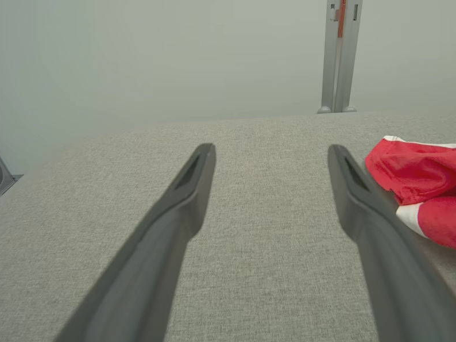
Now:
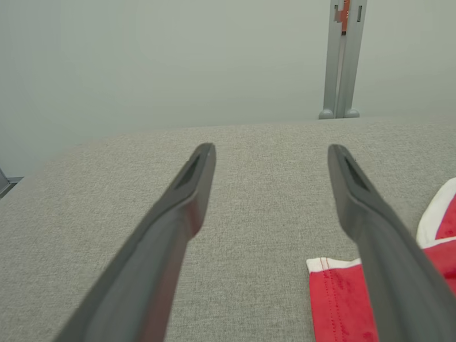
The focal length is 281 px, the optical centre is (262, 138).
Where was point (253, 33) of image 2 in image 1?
[252, 32]
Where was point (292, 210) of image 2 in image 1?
[286, 194]
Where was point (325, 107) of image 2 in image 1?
[323, 104]
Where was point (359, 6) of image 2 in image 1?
[355, 4]
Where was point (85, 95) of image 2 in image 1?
[89, 93]
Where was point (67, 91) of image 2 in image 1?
[71, 89]
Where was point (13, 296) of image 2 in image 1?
[23, 272]
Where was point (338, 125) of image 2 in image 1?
[334, 118]
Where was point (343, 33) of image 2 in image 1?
[340, 31]
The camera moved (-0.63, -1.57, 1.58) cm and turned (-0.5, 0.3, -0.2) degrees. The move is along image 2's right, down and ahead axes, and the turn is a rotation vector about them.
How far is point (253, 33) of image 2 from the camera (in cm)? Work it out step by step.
Same point in image 1: (252, 32)
Lens distortion: small
Without the rotation = (252, 32) rotated by (0.5, -0.3, 0.2) degrees = (251, 29)
Parallax in y = 29 - 33 = -4 px, too small to triangulate
Depth ≈ 65.9 cm
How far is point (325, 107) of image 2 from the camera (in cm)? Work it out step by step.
Same point in image 1: (323, 104)
Lens distortion: small
Without the rotation = (323, 104) rotated by (0.5, -0.3, 0.2) degrees = (322, 102)
Parallax in y = 102 - 107 = -5 px, too small to triangulate
Depth ≈ 76.6 cm
